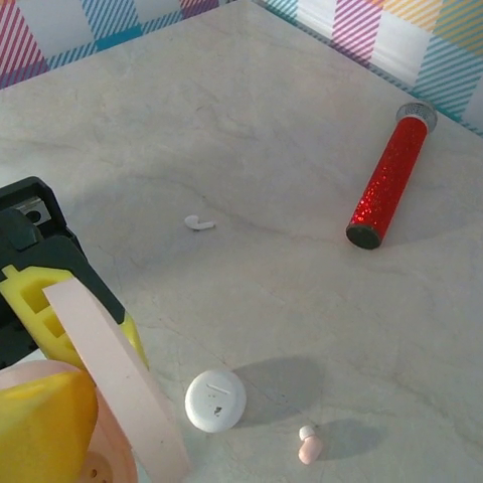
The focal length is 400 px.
To shrink the gap between the white earbud @ [196, 224] and the pink earbud @ [309, 445], which way in the picture should the white earbud @ [196, 224] be slid, right or left?

Right

Asked which side of the pink earbud @ [309, 445] the white earbud @ [196, 224] is on, which answer would be a lie, left or right?

Right

If a scanner read this picture from top to bottom, which of the white earbud @ [196, 224] or the pink earbud @ [309, 445] would get scanned last?

The pink earbud

